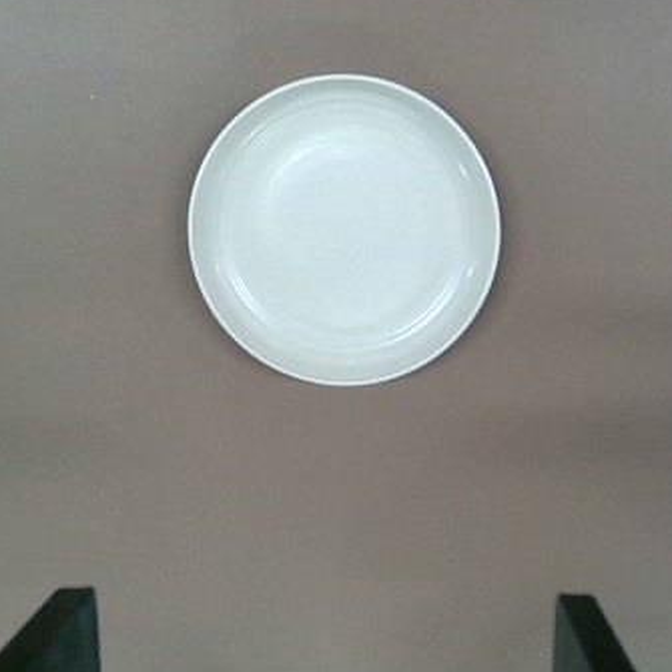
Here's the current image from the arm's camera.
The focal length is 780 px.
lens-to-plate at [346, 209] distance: 20.0 inches.
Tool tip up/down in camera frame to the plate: Up.
